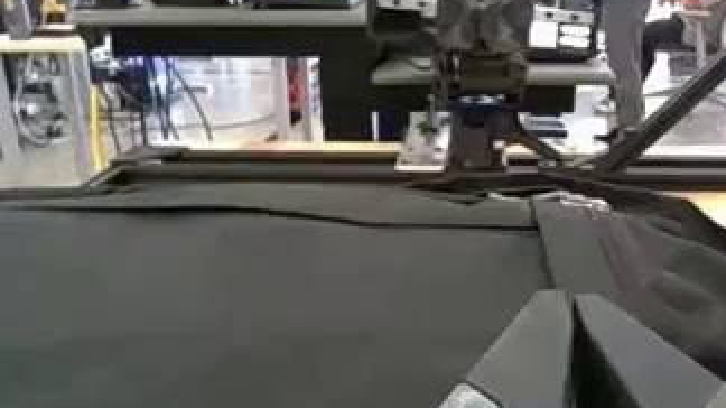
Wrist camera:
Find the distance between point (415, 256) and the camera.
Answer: around 30.4 centimeters
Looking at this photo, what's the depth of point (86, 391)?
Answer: around 24.6 centimeters
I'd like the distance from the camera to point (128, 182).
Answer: around 84.4 centimeters
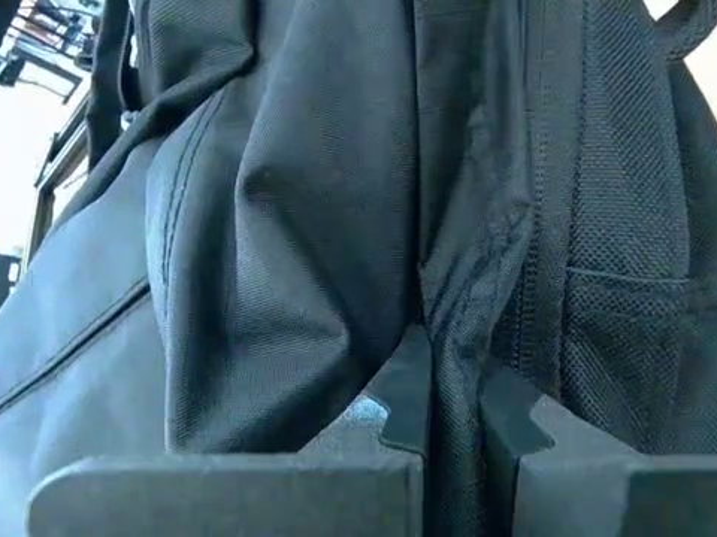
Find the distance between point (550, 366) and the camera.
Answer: around 8.8 centimeters
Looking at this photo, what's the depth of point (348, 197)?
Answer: around 10.9 centimeters
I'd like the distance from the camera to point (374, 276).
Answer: around 10.7 centimeters
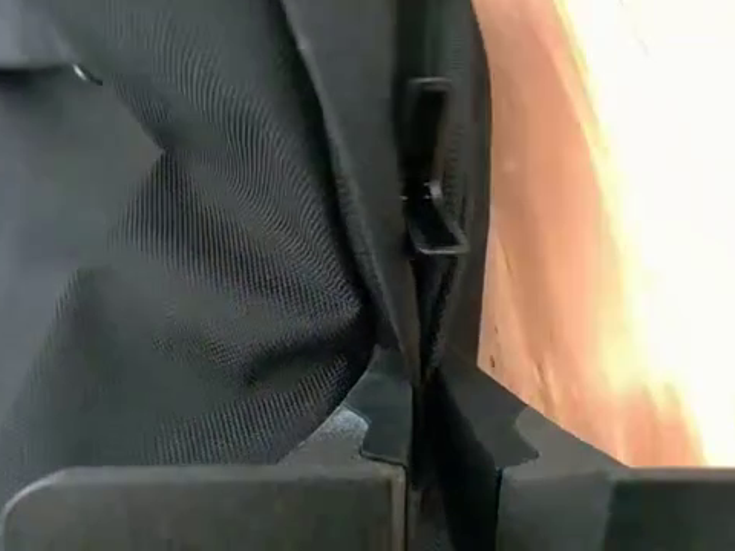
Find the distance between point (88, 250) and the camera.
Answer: around 15.4 centimeters
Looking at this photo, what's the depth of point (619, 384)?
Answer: around 13.7 centimeters
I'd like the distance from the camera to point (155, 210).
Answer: around 14.5 centimeters
